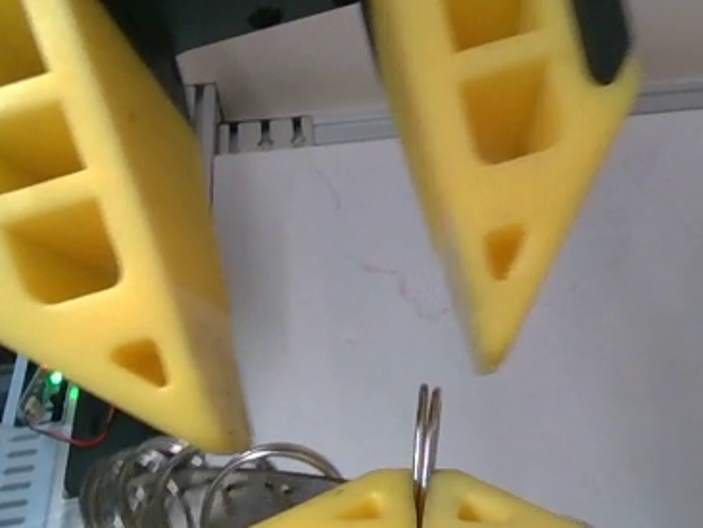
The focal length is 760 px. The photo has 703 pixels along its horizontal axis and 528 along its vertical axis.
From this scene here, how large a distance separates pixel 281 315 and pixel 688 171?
1.203ft

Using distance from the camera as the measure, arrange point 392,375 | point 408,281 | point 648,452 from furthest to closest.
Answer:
point 408,281 > point 392,375 > point 648,452

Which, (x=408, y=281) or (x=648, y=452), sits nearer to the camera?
(x=648, y=452)

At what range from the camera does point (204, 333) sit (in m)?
0.095

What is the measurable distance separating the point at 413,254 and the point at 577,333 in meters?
0.136

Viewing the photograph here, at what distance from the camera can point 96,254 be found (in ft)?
0.310

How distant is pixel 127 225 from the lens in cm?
8.4

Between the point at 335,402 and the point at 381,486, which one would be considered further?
the point at 335,402

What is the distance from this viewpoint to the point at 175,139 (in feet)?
0.385

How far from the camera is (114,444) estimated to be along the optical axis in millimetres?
477

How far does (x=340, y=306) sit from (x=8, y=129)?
466mm

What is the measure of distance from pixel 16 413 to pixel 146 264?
47.1 centimetres

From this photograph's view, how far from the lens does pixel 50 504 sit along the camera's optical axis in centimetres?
46.0

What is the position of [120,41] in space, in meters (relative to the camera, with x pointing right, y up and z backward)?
(-0.030, 0.029, -0.100)

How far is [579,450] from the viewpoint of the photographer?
1.513 feet

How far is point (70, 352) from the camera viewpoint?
0.085 metres

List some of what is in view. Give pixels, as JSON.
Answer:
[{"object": "small split ring", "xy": [421, 440]}]

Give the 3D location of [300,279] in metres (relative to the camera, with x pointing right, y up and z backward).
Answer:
(-0.037, -0.011, -0.566)
